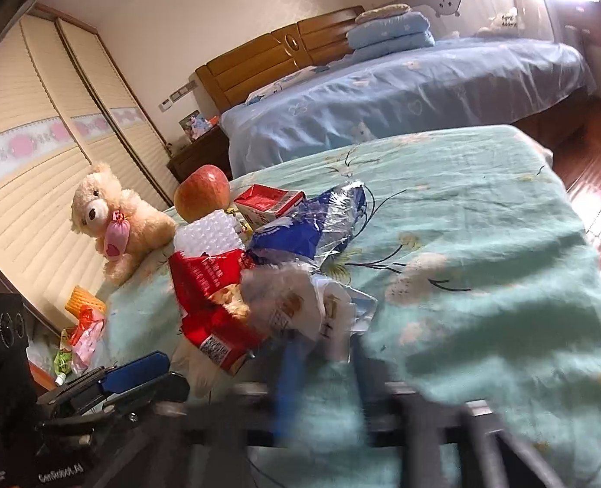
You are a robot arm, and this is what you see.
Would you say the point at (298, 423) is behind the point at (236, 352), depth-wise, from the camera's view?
no
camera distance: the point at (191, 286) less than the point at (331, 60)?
yes
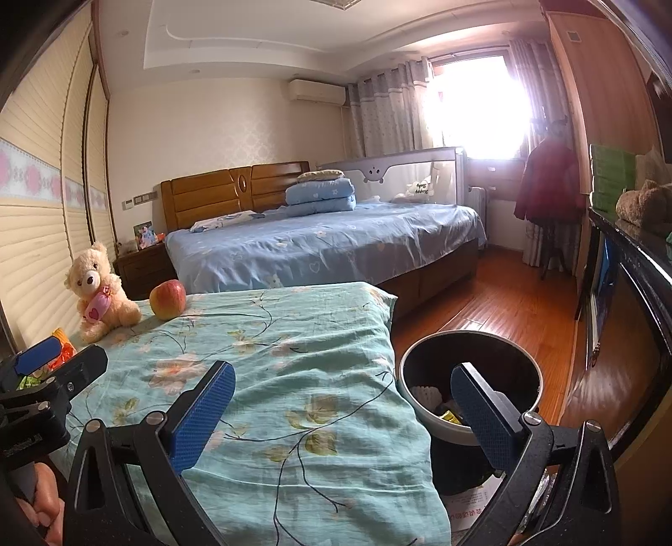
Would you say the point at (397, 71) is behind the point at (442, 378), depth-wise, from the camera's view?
yes
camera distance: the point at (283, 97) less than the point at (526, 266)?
no
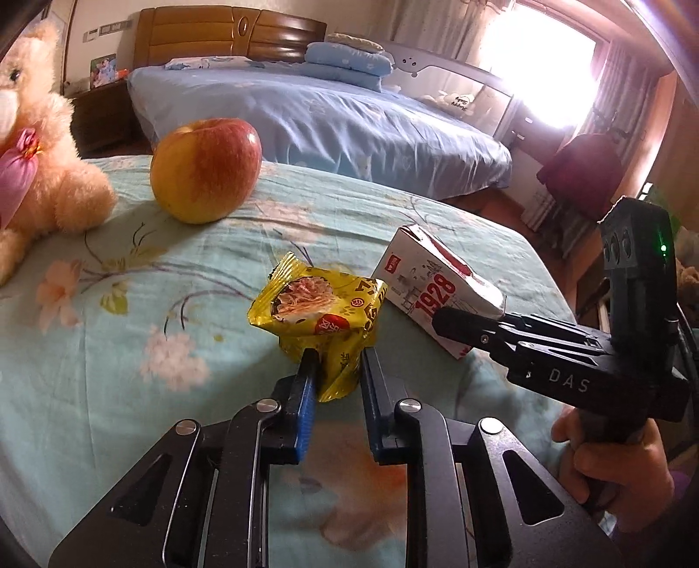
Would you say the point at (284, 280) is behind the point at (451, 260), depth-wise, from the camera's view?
no
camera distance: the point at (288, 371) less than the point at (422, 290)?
yes
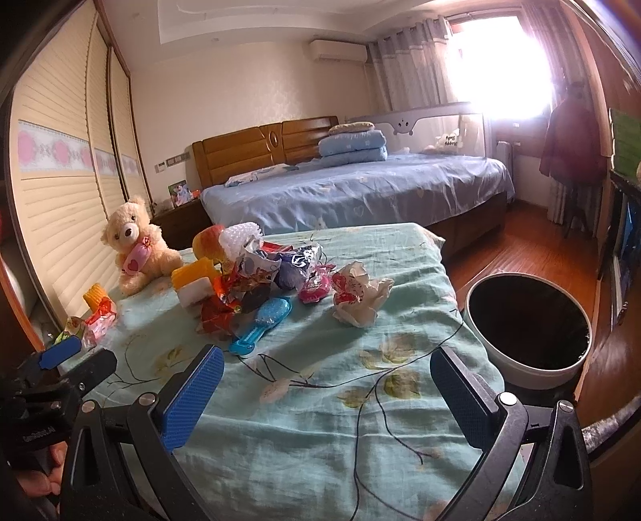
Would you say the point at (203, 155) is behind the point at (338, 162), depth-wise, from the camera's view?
yes
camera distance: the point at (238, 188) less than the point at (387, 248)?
no
